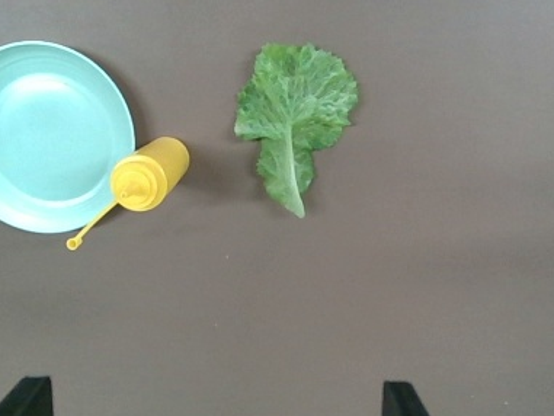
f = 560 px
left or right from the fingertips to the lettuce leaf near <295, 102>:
right
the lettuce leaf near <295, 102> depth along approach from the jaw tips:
42cm
